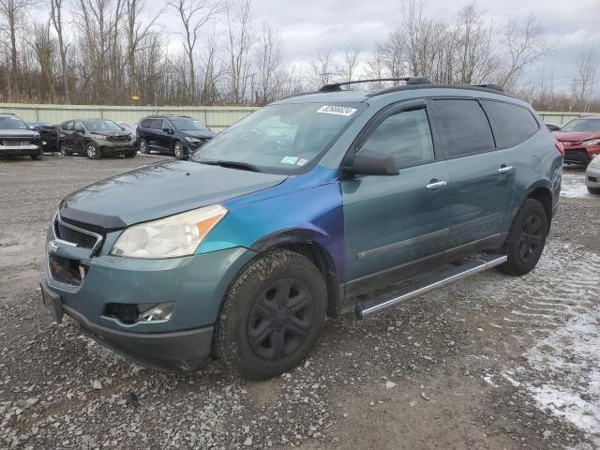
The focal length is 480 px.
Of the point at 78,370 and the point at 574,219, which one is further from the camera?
the point at 574,219

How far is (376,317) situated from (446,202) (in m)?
1.06

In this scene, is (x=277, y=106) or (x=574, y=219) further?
(x=574, y=219)

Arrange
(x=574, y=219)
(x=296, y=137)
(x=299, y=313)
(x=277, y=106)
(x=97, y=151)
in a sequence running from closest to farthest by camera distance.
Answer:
(x=299, y=313)
(x=296, y=137)
(x=277, y=106)
(x=574, y=219)
(x=97, y=151)

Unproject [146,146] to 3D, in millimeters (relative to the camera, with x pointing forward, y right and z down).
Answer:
(19766, -6372, -3254)

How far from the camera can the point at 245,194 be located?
2.73 meters

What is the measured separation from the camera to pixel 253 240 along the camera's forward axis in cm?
261

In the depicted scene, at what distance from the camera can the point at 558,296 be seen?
168 inches

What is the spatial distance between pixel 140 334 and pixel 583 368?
2.73 m

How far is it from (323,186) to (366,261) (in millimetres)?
612

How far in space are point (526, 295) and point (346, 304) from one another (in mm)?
2014

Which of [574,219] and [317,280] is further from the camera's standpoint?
[574,219]

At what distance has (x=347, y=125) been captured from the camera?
328cm

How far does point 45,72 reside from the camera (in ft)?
119

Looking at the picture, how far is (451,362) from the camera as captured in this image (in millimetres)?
3129

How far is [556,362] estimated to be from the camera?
312 centimetres

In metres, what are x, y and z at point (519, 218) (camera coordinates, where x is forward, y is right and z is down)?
(4.54, 2.10, -0.06)

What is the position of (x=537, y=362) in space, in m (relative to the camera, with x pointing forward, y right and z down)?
(3.12, 1.56, 0.90)

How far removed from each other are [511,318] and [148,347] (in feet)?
9.28

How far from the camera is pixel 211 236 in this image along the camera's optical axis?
99.0 inches

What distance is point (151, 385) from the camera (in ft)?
9.34

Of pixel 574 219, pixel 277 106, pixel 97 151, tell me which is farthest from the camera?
pixel 97 151

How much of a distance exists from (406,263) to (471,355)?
0.76 meters
